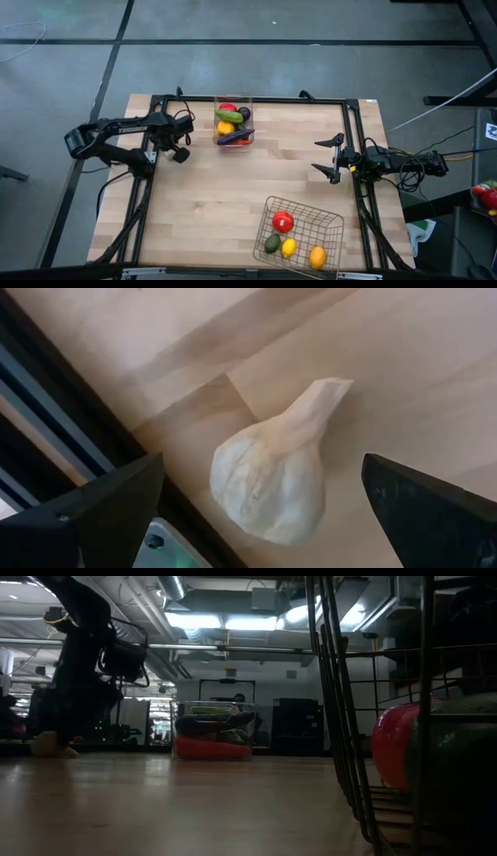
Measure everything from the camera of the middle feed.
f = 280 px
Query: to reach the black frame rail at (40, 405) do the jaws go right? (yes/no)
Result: no
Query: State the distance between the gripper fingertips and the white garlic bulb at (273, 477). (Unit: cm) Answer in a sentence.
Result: That's about 1.6 cm.
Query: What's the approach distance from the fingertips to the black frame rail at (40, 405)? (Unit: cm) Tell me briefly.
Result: 2.0 cm ahead.
